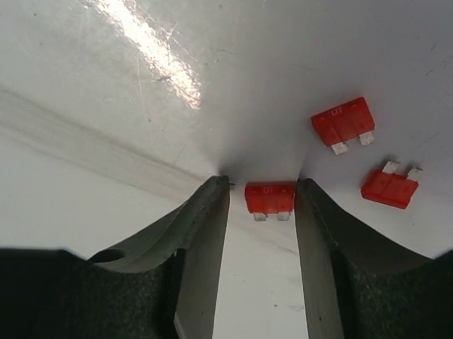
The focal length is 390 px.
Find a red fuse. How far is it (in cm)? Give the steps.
Position in the image: (270, 198)
Edges: (269, 181), (270, 214)
Span in pixels = √((270 − 269)² + (214 − 181)²) = 33 px
True span ≈ 1.4 cm
Distance = focal length × true span / span in pixels = 390 × 1.4 / 33 = 16.5 cm
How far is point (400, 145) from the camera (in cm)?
13.8
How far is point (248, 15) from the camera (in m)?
0.113
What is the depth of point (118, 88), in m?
0.128
